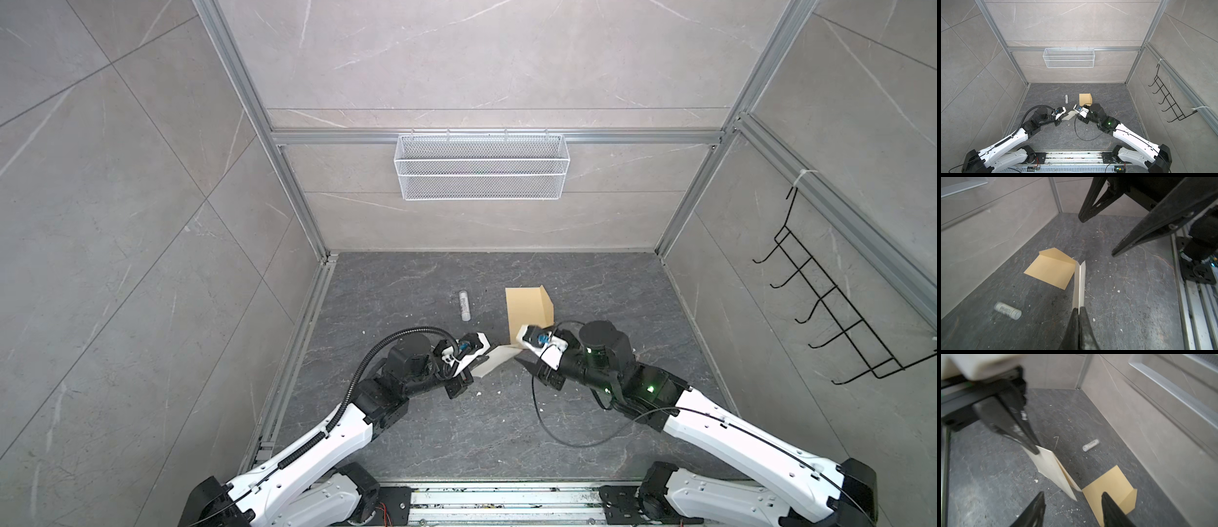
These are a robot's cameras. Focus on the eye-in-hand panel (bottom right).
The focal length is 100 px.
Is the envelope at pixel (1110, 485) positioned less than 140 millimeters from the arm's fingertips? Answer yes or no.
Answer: no
